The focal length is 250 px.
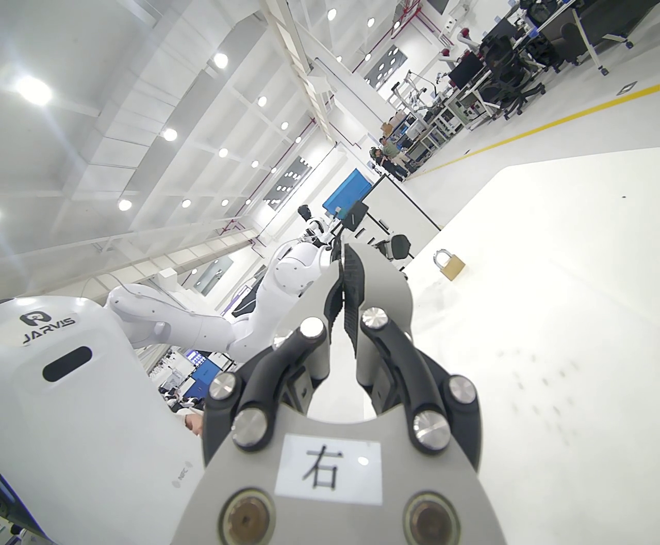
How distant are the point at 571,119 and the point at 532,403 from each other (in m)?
2.843

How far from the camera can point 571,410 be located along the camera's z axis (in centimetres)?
19.5

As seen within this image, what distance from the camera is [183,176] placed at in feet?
13.541

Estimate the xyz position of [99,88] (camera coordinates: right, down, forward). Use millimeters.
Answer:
(-2338, -1637, 2259)

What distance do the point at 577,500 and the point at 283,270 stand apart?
0.506 meters

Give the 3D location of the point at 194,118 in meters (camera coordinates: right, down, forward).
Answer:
(-1.983, -1.922, 3.437)

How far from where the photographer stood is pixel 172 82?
110.29 inches

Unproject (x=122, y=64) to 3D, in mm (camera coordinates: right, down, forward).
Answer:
(-2119, -1880, 2280)

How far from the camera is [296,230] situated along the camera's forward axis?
5.766m

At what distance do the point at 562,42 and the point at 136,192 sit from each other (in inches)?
216.53

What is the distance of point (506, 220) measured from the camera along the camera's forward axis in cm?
47.9

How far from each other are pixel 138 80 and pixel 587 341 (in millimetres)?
3786

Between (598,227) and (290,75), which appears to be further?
(290,75)

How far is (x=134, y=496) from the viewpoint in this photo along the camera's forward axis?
10.95 inches

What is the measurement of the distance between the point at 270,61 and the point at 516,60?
3.584 metres

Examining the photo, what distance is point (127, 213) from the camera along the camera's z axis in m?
3.639

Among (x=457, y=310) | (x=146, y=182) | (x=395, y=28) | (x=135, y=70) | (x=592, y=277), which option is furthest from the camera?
(x=395, y=28)

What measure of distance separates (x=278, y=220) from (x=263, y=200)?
687mm

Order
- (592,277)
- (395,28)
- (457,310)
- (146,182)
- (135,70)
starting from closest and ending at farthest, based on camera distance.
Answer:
(592,277), (457,310), (135,70), (146,182), (395,28)

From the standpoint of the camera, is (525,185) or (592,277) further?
(525,185)

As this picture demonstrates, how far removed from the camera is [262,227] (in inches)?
235.41

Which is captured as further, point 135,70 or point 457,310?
point 135,70

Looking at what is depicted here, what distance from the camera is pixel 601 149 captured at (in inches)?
56.22
